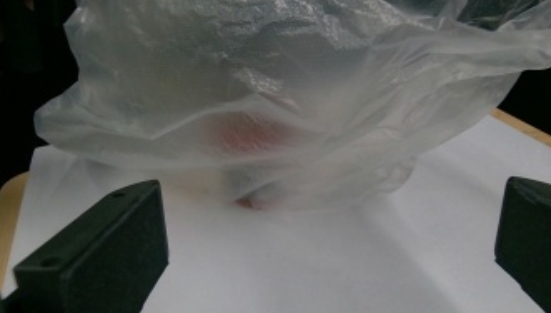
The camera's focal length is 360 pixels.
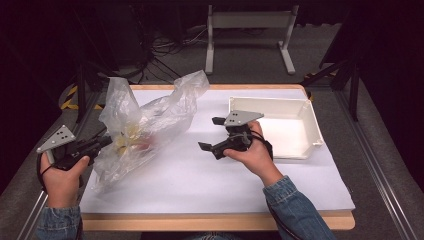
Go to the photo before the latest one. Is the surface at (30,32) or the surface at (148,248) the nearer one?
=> surface at (148,248)
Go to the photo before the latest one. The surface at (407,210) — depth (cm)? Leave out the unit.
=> 30.4
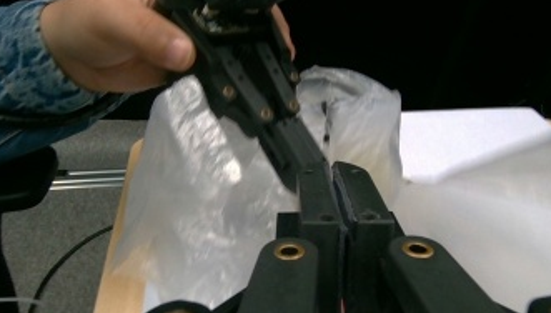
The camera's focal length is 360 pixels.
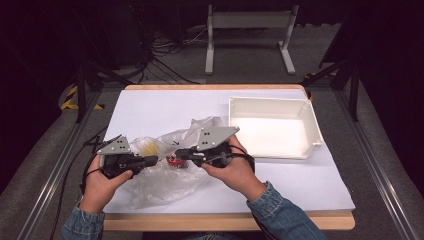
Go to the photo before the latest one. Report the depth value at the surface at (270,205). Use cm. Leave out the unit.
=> 31.5
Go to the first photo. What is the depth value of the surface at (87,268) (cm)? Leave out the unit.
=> 6.4
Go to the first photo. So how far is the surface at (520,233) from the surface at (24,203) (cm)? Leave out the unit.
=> 38.3
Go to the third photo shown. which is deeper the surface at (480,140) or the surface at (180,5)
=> surface at (480,140)
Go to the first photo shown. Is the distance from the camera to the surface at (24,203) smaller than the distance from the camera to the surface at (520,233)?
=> no
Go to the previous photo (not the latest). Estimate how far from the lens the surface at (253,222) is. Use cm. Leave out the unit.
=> 31.0
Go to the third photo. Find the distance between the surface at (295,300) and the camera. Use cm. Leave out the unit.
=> 5.6
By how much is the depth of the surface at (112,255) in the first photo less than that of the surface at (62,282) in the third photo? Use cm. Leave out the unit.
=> 95.7
